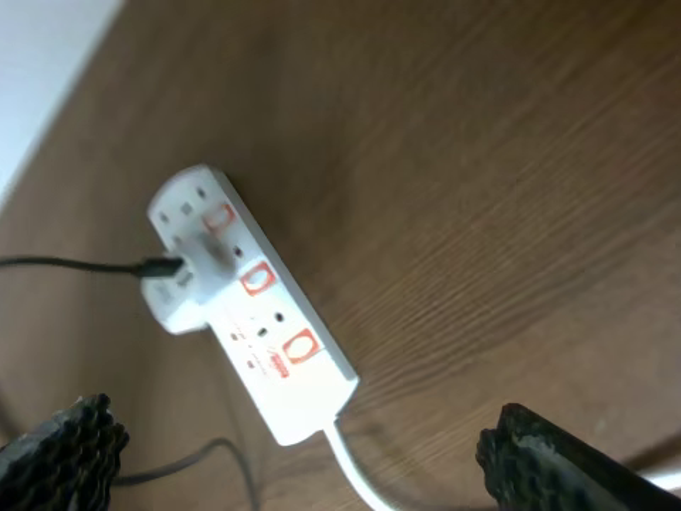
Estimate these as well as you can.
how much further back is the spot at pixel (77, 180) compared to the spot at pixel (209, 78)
approx. 3.0 inches

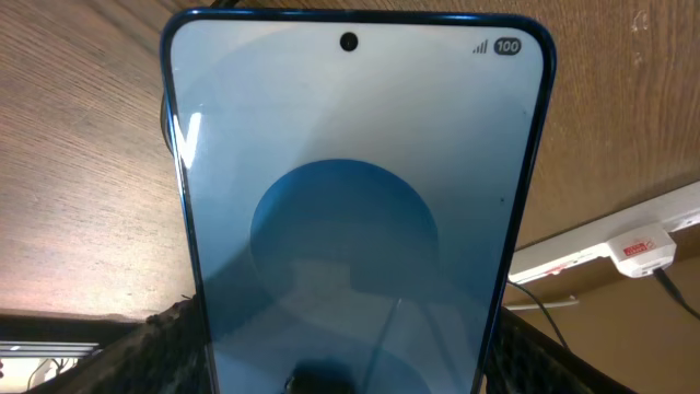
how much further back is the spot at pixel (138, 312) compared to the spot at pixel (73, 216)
approx. 5.7 inches

